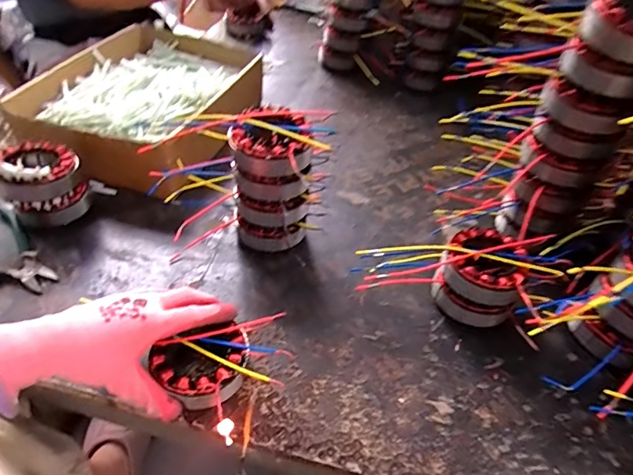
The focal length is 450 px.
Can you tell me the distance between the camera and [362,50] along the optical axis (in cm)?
91.2

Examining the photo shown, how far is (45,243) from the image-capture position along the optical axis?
53.9 cm

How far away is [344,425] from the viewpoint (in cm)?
40.0

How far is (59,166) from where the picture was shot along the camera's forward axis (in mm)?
506

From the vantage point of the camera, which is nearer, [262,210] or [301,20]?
[262,210]

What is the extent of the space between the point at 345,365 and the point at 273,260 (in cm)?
15.6

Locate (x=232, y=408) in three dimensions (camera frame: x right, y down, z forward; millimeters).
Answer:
(-77, 158, 414)

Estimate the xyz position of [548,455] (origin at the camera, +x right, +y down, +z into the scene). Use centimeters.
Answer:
(20.2, 18.9, 39.3)

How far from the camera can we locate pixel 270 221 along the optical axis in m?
0.507

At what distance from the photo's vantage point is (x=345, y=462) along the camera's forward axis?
0.378 m

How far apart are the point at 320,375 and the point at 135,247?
270 millimetres

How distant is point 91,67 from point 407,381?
637 mm

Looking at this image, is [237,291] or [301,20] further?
[301,20]

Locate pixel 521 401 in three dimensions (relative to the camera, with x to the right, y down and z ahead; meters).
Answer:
(0.194, 0.155, 0.428)

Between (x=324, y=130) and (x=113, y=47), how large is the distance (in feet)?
1.530

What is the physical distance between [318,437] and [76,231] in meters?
0.384

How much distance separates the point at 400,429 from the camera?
40.2 cm

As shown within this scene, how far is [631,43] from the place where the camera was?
35.9 cm

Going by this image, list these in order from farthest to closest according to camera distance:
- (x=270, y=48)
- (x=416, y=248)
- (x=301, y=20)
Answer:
(x=301, y=20), (x=270, y=48), (x=416, y=248)

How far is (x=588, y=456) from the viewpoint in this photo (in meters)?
0.394

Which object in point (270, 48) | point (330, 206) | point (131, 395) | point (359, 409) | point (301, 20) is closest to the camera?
point (131, 395)

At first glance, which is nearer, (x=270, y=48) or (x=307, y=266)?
(x=307, y=266)

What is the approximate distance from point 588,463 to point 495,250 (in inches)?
8.00
